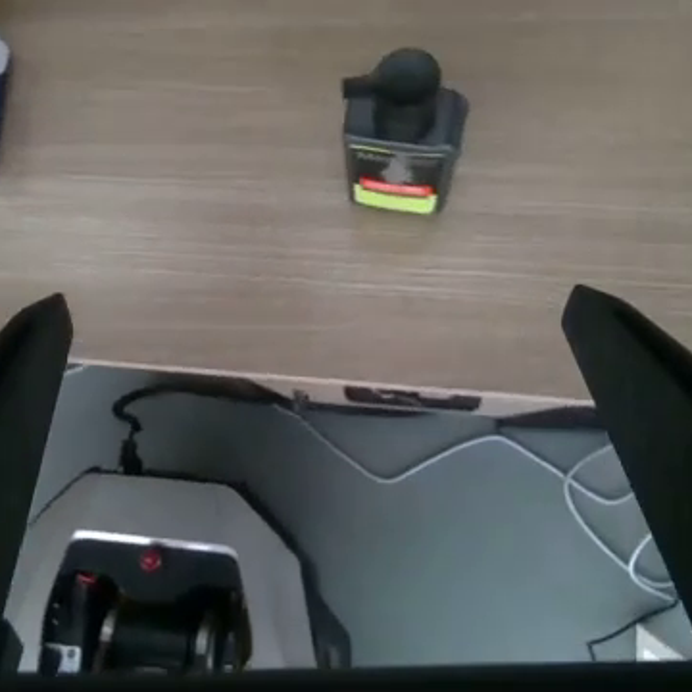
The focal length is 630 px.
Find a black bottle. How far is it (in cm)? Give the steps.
Pixel: (404, 131)
Edge pixels: (343, 131), (462, 131)
Apparent span = 462 − 343 = 119 px
Actual span ≈ 5.9 cm
Depth = focal length × actual span / apparent span = 630 × 5.9 / 119 = 31.2 cm
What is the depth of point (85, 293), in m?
0.446
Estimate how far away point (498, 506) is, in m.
1.062
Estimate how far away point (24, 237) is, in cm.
46.1
